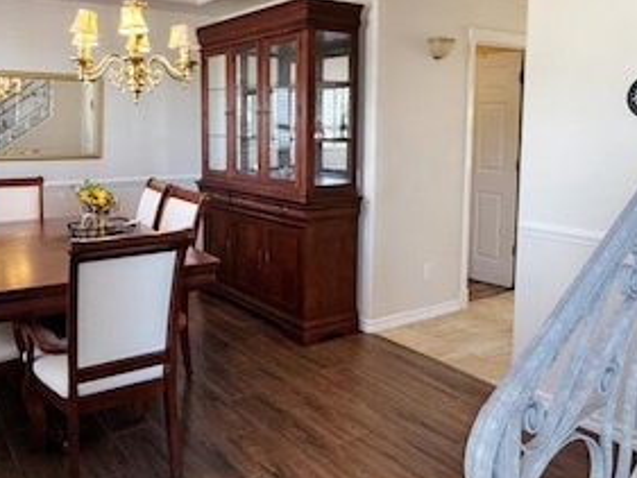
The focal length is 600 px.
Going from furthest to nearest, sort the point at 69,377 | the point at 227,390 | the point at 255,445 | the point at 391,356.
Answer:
the point at 391,356, the point at 227,390, the point at 255,445, the point at 69,377

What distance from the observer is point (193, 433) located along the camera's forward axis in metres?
2.83

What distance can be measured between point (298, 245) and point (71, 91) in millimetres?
2334

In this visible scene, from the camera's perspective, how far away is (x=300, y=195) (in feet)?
12.8

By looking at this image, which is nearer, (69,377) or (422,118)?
(69,377)

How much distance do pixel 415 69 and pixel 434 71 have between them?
6.9 inches

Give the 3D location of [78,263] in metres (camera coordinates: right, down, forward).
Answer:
(-0.86, 0.08, 2.06)

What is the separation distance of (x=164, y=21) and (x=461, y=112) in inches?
104

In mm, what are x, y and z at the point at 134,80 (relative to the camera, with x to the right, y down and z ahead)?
(-1004, -869, 3070)

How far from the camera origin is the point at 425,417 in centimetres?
312

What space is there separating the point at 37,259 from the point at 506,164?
4.05 metres

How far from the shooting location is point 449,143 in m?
4.41

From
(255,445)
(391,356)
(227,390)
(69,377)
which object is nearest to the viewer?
(69,377)

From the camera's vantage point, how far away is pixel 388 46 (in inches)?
153

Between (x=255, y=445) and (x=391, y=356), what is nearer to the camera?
(x=255, y=445)

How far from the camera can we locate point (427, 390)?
3417mm

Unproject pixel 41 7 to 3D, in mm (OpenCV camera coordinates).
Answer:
(-2189, -1831, 4332)

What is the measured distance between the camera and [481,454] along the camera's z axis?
910 mm

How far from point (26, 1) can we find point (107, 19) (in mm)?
648

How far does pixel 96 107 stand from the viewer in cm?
474

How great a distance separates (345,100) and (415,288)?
1465 millimetres

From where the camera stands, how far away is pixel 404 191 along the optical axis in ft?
13.9

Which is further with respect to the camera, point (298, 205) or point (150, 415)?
point (298, 205)
